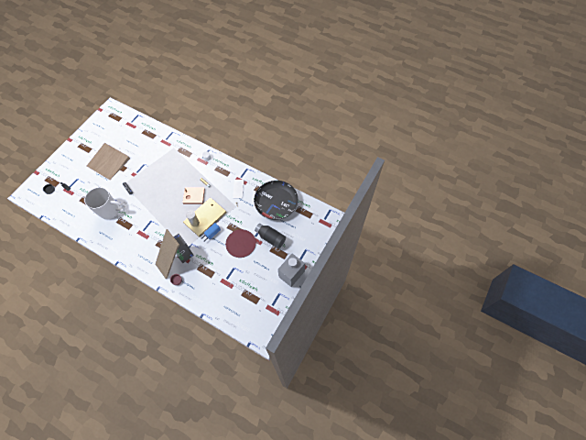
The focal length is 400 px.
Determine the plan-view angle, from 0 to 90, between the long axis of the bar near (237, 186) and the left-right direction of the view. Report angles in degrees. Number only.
89
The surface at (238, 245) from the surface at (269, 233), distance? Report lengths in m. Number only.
0.110
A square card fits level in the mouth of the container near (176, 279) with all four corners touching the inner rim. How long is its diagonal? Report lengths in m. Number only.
0.029
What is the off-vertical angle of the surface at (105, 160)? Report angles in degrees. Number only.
81
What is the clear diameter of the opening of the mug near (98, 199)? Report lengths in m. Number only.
0.072
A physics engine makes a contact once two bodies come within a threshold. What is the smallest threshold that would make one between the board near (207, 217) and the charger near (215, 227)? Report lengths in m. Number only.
0.009
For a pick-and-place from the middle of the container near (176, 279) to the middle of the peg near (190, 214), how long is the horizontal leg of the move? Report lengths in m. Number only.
0.191
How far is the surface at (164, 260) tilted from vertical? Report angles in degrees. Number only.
33
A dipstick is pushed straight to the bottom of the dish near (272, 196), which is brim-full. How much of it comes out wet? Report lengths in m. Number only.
0.022
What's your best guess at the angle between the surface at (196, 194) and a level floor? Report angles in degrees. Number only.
0
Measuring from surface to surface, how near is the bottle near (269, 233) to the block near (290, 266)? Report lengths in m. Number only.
0.057
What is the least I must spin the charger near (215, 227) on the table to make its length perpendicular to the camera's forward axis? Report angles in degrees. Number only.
47
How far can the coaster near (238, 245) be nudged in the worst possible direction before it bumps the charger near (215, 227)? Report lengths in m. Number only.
0.032
